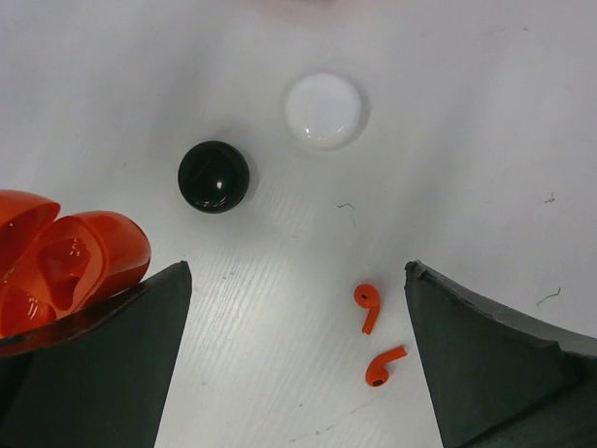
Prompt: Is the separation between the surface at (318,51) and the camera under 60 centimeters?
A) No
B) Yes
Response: B)

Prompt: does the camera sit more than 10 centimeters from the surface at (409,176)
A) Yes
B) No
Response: A)

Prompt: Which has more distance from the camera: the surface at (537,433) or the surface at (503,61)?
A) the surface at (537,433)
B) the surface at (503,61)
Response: B)

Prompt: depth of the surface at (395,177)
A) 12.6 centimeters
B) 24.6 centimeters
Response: B)

